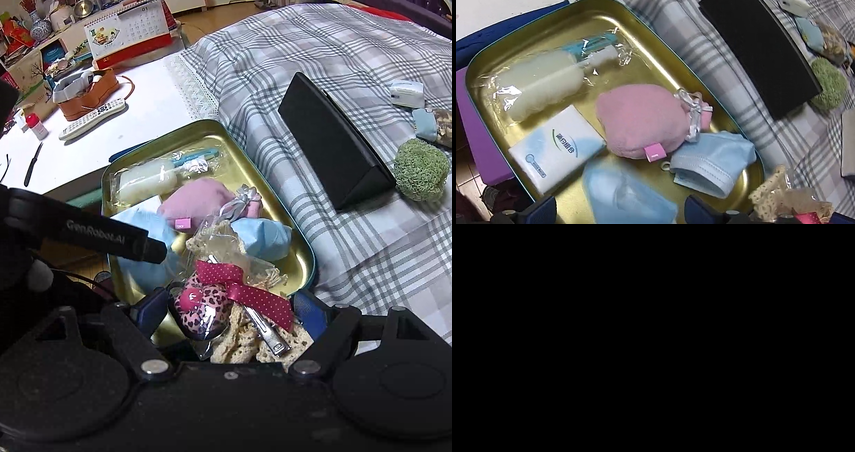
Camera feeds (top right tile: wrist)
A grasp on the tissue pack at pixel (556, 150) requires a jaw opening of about 6.9 cm.
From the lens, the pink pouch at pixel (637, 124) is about 19.9 cm away.
